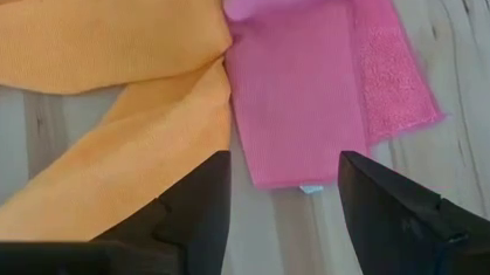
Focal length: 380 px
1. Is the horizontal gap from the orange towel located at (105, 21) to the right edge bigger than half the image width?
Yes.
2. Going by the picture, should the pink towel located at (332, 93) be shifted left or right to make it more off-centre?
Right.
